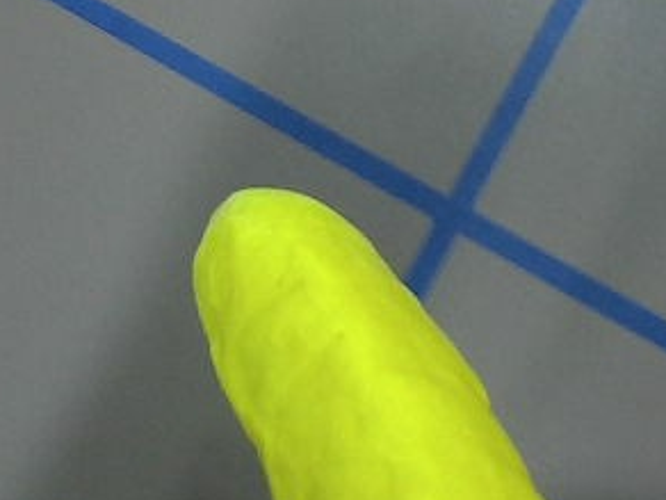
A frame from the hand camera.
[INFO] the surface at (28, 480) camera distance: 40.6 cm.
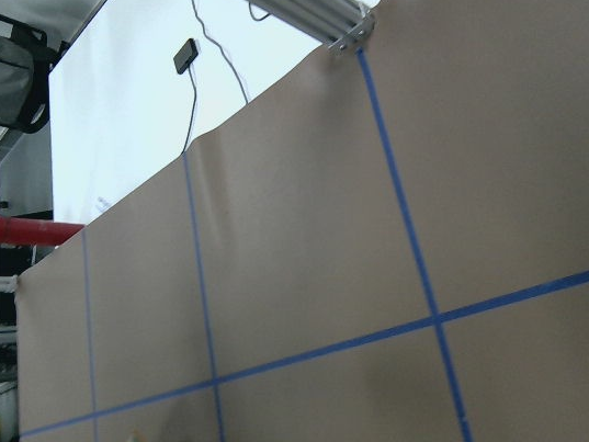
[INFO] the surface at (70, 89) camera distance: 126.2 cm.
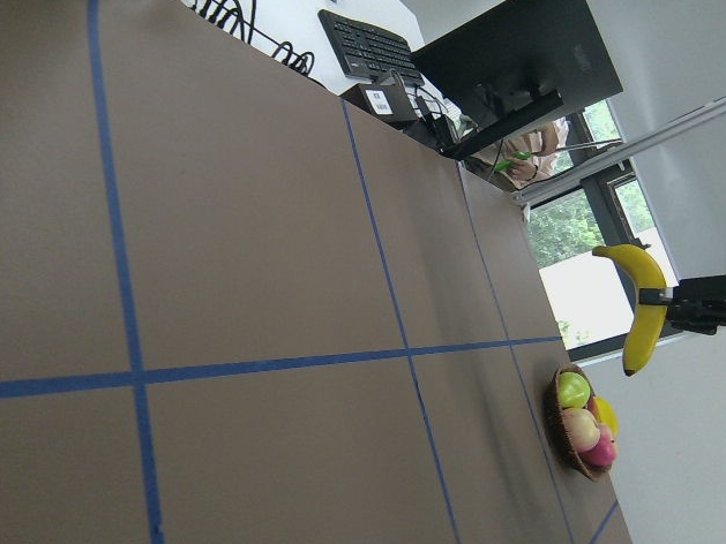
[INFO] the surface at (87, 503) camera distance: 32.7 cm.
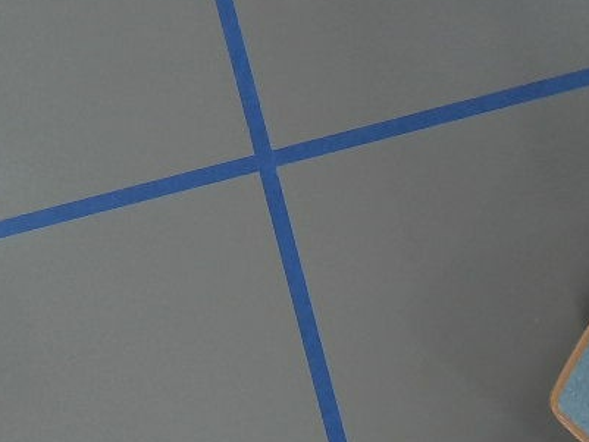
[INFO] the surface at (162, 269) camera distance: 39.8 cm.
